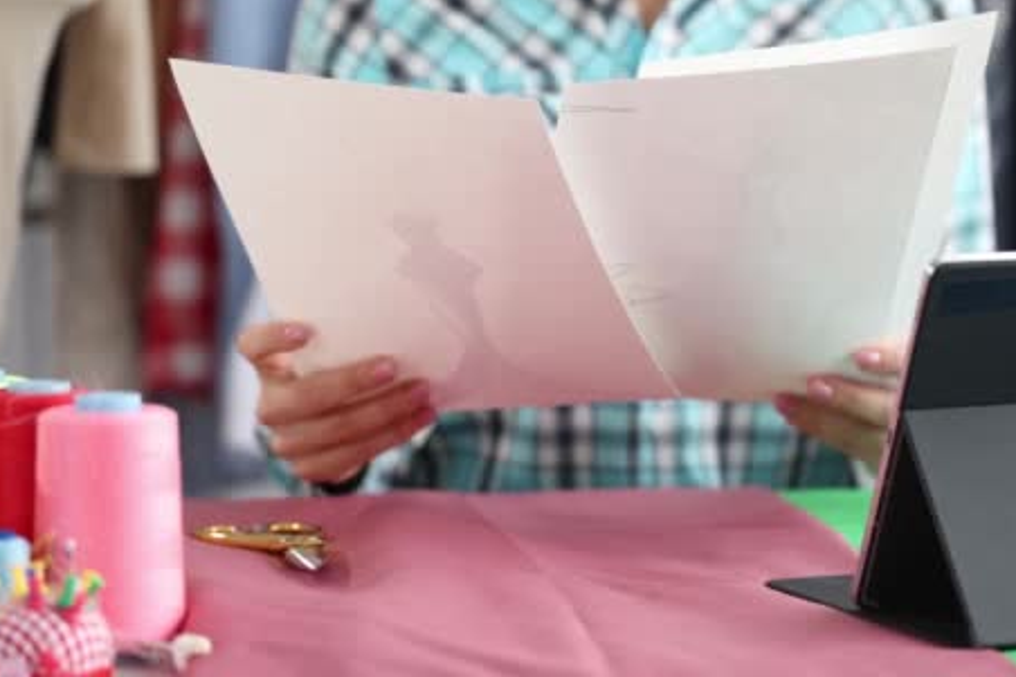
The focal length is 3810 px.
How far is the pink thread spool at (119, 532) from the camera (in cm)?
175.4
